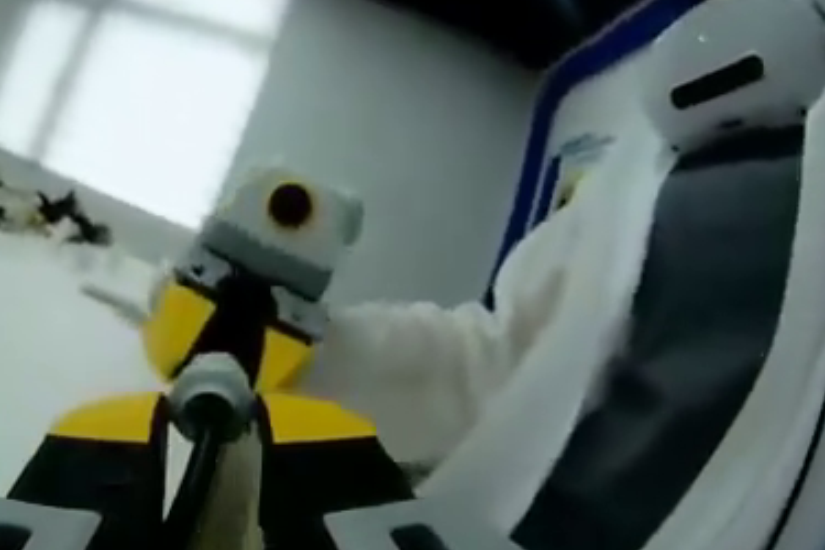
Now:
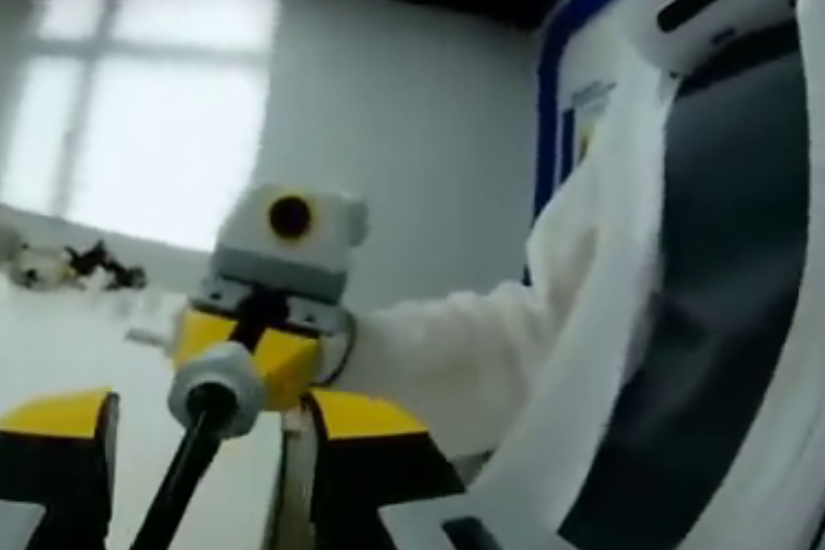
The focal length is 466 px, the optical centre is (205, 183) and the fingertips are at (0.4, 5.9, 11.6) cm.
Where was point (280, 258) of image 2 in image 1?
[275, 246]
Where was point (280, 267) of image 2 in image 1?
[271, 254]
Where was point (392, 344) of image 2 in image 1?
[354, 343]
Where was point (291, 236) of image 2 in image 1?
[289, 225]
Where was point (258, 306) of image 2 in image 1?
[239, 290]
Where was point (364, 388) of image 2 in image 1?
[318, 387]
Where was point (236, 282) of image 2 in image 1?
[221, 259]
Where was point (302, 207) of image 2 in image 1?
[304, 198]
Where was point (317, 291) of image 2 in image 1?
[302, 285]
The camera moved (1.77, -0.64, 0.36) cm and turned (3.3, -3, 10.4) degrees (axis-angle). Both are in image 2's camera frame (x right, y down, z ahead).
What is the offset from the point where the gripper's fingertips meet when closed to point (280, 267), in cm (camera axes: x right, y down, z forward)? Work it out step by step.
In image 1: (271, 254)
Lens distortion: small
Corrected for the turn = (271, 254) rotated by (-3.3, 3, -10.4) degrees = (311, 267)
Disparity in x = 311 - 280 = 31 px
Pixels from centre = 311 - 205 = 106 px
Depth = (focal length · move right - pixels from centre · move ahead) / disparity = (466 · 1.77 - 106 · 0.36) / 31 = (824.82 - 38.16) / 31 = 786.66 / 31 = 25.4 cm
Right of the camera ≈ 4.2 cm
Down from the camera ≈ 4.7 cm
From the fingertips = (right, down, depth) - fingertips = (4.2, 4.7, 25.4) - (0.4, 5.9, 11.6) = (3.8, -1.2, 13.8) cm
Between the fingers? no
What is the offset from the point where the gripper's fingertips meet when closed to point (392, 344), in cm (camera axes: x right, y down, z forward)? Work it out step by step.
In image 1: (354, 343)
Lens distortion: too large to triangulate
Depth by eye ≈ 30.6 cm
Right of the camera ≈ 13.7 cm
Down from the camera ≈ 11.8 cm
From the fingertips = (right, down, depth) - fingertips = (13.7, 11.8, 30.6) - (0.4, 5.9, 11.6) = (13.3, 5.9, 19.0) cm
Between the fingers? no
